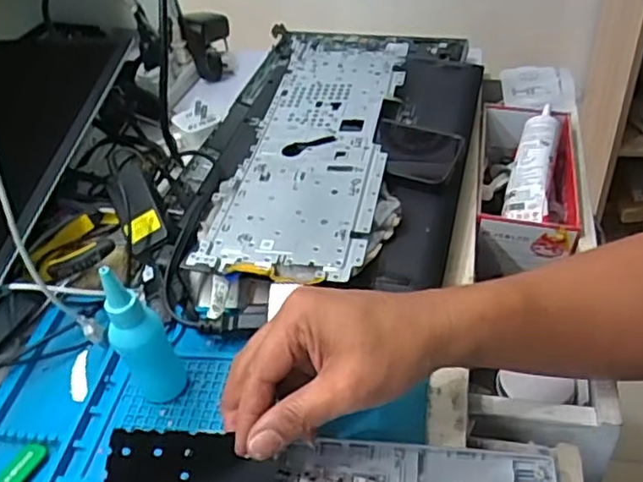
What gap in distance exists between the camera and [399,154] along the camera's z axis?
0.59 meters

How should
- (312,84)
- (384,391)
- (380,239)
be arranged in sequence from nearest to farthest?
(384,391), (380,239), (312,84)

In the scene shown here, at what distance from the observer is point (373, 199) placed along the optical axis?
0.54m

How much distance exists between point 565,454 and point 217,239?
307 millimetres

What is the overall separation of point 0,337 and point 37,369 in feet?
0.23

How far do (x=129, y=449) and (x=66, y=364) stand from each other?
16.6 cm

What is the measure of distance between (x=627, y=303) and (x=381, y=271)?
7.14 inches

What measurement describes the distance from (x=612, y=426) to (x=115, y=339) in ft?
1.14

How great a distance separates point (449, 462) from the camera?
402 millimetres

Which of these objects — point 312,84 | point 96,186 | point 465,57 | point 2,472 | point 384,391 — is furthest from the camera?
point 465,57

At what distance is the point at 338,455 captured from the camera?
41.6 cm

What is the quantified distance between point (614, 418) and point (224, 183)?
0.37 meters

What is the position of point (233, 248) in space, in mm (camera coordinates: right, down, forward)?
(-71, 6, 514)

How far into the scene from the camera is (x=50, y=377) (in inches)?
19.65

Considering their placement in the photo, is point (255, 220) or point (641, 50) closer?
point (255, 220)

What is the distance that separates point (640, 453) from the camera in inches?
44.44

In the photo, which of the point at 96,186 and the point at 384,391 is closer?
the point at 384,391

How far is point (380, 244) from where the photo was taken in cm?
51.6

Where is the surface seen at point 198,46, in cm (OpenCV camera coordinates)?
(-16.1, -25.5, 83.5)

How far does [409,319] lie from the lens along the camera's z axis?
368mm

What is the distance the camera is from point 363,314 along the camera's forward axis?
0.36 meters

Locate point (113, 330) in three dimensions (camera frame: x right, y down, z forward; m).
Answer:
(-0.137, 0.059, 0.423)

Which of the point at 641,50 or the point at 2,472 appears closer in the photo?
the point at 2,472
